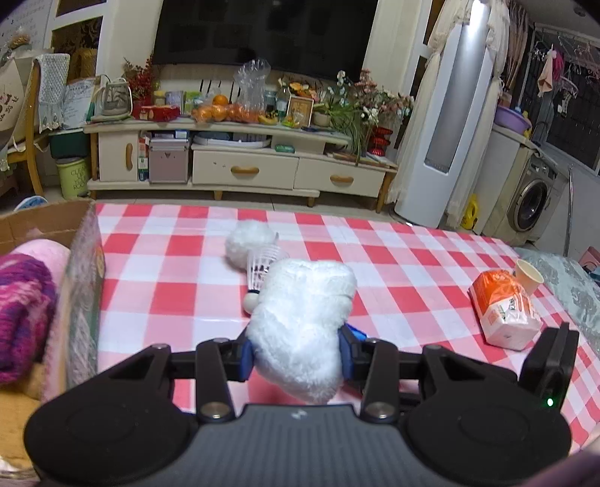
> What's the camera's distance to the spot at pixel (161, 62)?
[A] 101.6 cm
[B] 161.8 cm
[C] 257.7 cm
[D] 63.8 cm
A
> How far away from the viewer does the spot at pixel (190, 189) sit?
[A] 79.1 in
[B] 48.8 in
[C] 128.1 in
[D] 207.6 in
B
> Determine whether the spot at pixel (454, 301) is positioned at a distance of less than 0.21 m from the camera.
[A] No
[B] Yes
A
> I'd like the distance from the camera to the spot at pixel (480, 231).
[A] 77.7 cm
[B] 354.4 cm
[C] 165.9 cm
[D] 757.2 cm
C
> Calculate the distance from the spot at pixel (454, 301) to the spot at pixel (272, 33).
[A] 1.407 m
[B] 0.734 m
A
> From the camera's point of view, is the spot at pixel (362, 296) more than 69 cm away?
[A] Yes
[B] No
B
